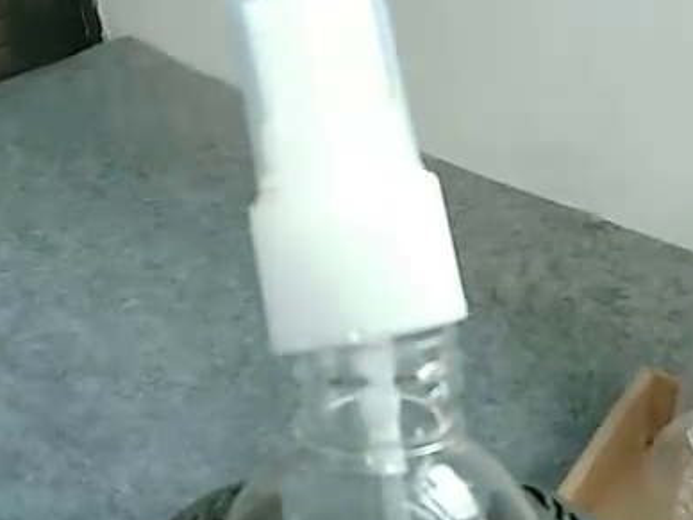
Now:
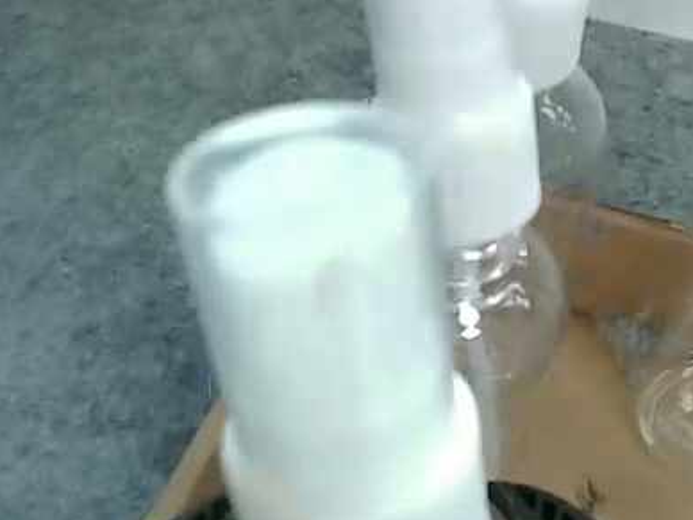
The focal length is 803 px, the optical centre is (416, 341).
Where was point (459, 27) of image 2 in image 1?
out of view
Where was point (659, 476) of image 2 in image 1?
out of view
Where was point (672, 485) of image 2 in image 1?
out of view
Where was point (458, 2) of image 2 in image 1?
out of view
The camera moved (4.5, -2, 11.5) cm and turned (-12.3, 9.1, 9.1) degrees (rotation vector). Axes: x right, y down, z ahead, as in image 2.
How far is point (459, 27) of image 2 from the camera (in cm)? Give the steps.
Match in image 1: out of view, so can't triangulate
Depth by eye ≈ 9.5 cm
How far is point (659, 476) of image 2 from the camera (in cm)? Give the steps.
Match in image 1: out of view, so can't triangulate
Depth by eye ≈ 20.7 cm
